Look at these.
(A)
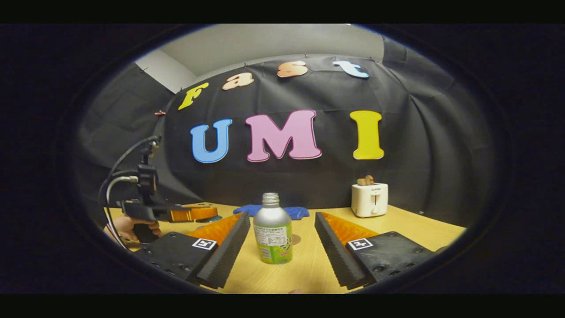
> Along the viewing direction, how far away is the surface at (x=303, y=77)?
60cm
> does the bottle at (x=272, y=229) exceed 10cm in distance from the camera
Yes
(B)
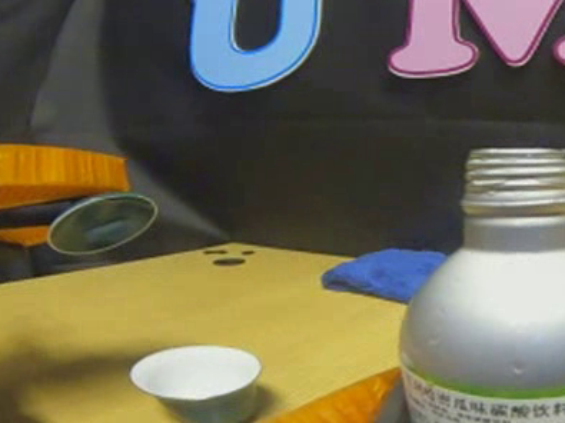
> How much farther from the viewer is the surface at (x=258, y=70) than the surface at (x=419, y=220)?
10cm
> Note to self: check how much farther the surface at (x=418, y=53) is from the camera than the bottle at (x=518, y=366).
45cm
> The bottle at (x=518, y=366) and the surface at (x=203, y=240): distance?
85cm
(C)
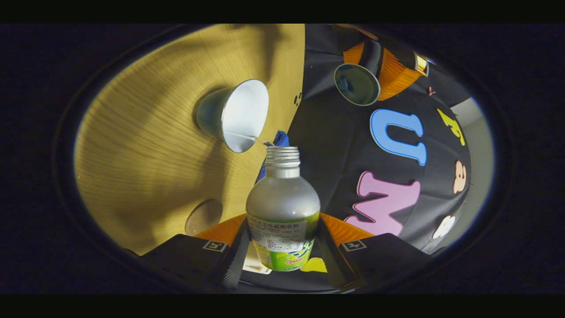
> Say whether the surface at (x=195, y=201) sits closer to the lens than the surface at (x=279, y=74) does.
Yes
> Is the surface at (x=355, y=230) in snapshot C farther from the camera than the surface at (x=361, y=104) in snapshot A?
No
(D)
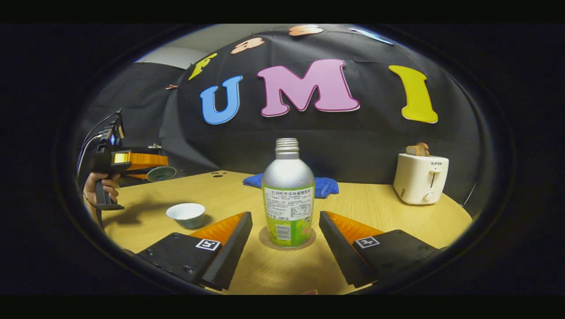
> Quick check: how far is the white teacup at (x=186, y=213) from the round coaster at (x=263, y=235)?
18cm
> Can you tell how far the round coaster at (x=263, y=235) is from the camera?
21cm
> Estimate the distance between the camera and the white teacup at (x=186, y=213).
22cm
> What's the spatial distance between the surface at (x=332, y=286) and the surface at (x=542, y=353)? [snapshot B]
46cm
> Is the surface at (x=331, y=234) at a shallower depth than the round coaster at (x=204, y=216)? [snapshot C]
Yes
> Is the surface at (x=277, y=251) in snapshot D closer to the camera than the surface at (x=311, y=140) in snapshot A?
Yes
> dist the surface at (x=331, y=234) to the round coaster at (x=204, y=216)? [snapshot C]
18cm
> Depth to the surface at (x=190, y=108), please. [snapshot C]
9cm
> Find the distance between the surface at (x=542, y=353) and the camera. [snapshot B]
8cm
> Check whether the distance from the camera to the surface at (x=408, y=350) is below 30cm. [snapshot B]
Yes
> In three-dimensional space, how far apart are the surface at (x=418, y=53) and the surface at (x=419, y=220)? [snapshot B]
27cm
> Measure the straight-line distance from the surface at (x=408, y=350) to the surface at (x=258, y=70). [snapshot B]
68cm
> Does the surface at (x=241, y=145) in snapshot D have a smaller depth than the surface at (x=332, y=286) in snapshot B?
No
